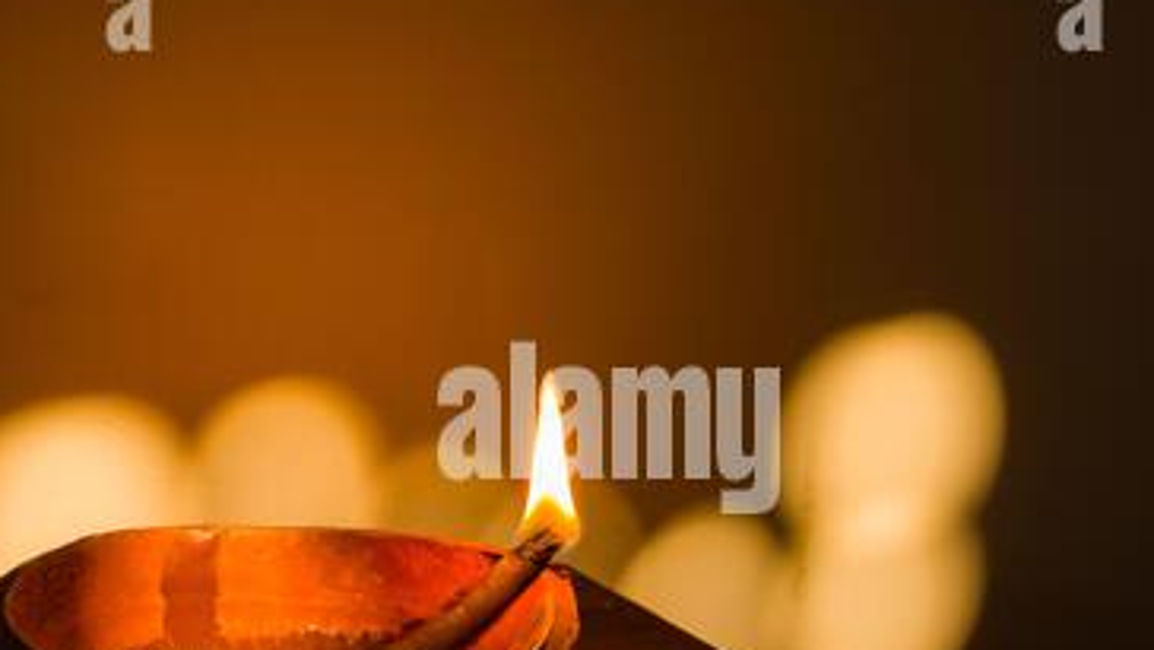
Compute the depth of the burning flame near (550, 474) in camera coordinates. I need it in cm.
It's roughly 28.9 centimeters from the lens.
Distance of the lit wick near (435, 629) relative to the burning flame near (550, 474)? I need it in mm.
25 millimeters
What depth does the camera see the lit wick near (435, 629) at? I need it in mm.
Approximately 279 millimeters.
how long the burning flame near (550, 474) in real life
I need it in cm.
Roughly 2.1 centimeters at its longest.
